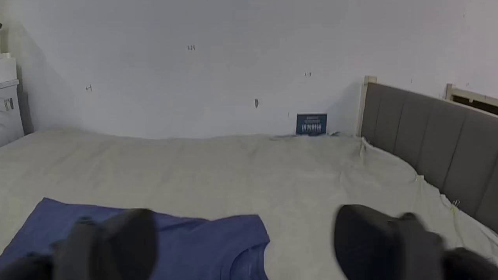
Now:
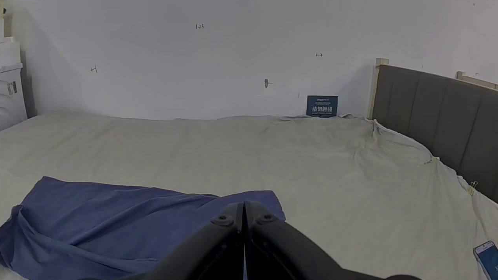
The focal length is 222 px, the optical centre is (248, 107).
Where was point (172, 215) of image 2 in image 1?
[166, 237]
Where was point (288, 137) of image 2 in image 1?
[277, 158]
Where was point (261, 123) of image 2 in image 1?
[251, 142]
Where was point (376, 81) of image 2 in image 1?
[365, 99]
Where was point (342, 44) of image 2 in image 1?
[331, 63]
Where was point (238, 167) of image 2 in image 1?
[228, 190]
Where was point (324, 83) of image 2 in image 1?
[313, 101]
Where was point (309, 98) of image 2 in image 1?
[299, 116]
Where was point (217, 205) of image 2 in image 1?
[207, 229]
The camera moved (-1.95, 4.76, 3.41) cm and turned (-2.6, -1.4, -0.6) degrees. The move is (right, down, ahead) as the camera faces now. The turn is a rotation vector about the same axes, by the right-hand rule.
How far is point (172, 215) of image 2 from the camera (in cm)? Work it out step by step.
In image 1: (166, 237)
Lens distortion: too large to triangulate
Depth: about 41.1 cm
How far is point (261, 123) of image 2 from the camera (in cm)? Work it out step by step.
In image 1: (251, 142)
Lens distortion: small
Without the rotation = (251, 142) rotated by (2.6, 1.4, 0.6) degrees = (256, 132)
Disparity in y = 132 - 123 = 9 px, too small to triangulate
Depth: about 102.6 cm
